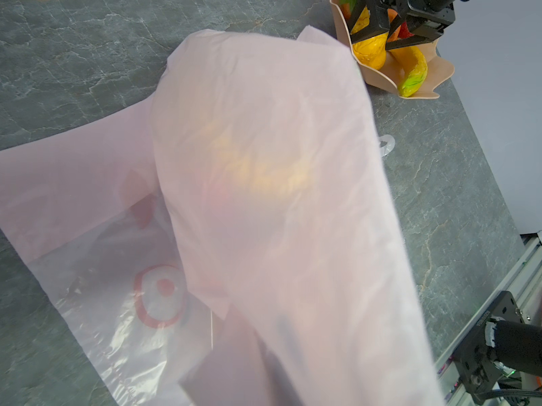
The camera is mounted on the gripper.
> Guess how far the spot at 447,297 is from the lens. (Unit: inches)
Around 14.1 in.
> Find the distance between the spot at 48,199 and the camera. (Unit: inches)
Around 7.3 in.
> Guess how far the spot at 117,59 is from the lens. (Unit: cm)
Around 23.0 cm.
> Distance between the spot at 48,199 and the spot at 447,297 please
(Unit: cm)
Around 50.7 cm.
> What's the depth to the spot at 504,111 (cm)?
Around 48.8 cm.
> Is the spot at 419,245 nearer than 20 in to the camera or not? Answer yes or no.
Yes.
